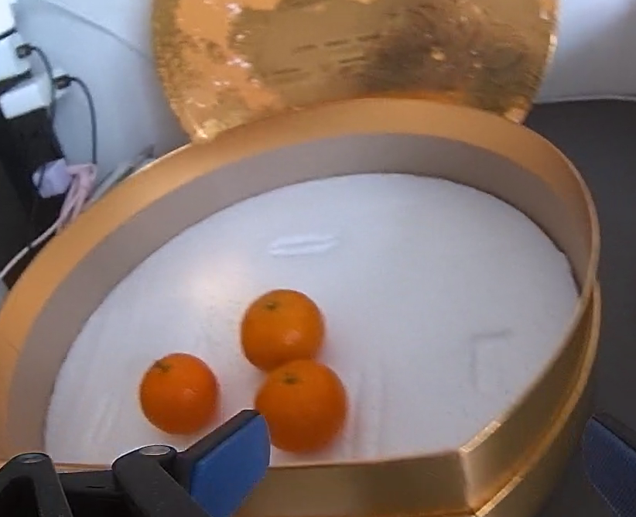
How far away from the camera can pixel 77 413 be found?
1.141 ft

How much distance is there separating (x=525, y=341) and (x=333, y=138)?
0.245 m

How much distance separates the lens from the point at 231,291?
402 mm

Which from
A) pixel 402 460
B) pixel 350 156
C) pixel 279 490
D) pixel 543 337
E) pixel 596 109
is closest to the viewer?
pixel 402 460

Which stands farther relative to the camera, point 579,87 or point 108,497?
point 579,87

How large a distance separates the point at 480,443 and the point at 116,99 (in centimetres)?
62.7

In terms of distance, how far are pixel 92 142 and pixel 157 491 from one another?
0.691 metres

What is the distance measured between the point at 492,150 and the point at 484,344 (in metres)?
0.147

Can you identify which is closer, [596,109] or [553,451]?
[553,451]

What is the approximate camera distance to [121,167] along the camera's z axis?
660mm

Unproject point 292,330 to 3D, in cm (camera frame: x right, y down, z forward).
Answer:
(-1.4, 3.8, 30.5)

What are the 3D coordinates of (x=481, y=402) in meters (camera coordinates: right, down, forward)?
(0.079, 0.071, 0.268)

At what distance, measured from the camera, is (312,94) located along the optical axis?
1.587 feet

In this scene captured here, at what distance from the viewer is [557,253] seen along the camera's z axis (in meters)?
0.332

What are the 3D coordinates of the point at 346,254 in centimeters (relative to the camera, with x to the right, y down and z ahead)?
(1.9, -0.3, 39.6)

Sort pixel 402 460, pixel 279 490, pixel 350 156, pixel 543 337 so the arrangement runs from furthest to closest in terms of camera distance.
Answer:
1. pixel 350 156
2. pixel 543 337
3. pixel 279 490
4. pixel 402 460

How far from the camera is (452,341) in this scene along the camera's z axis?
1.002 feet

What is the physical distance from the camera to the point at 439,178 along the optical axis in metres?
0.433

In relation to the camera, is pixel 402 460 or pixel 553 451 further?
pixel 553 451

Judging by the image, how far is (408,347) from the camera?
31.2cm

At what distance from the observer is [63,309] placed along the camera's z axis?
1.329ft

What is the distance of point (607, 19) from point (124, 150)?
0.578m

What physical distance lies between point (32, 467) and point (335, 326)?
0.264m
